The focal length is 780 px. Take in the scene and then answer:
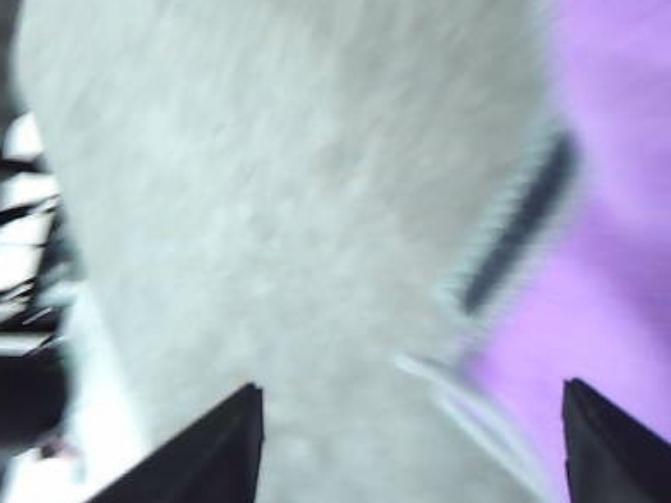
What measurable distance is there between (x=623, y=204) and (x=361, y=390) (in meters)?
0.127

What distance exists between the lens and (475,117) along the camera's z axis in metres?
0.219

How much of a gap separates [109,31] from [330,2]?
0.283 metres

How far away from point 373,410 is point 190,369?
14.4 centimetres

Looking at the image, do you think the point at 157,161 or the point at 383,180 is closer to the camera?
the point at 383,180

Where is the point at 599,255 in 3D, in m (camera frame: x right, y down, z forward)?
(0.055, 0.001, 0.159)

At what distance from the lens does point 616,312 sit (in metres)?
0.156

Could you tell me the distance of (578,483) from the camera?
4.31 inches

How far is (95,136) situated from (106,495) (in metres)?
0.472

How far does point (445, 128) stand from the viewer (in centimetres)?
23.0

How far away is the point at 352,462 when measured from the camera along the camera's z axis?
257mm

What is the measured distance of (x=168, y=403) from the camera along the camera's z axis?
0.388 metres

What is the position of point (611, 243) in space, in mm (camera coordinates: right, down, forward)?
(57, -2, 156)

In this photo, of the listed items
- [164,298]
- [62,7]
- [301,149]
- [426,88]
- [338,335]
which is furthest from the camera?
[62,7]

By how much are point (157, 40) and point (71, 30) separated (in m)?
0.193

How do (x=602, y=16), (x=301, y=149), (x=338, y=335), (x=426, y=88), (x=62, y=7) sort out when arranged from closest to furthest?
(x=602, y=16), (x=426, y=88), (x=338, y=335), (x=301, y=149), (x=62, y=7)

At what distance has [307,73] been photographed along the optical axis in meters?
0.302

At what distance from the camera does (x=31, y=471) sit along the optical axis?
22.71 inches

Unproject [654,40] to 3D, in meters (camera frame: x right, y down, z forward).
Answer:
(0.060, -0.040, 0.142)

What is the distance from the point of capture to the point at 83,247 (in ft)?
1.744

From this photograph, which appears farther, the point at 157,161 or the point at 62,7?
the point at 62,7

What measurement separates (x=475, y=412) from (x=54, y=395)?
1.285 ft
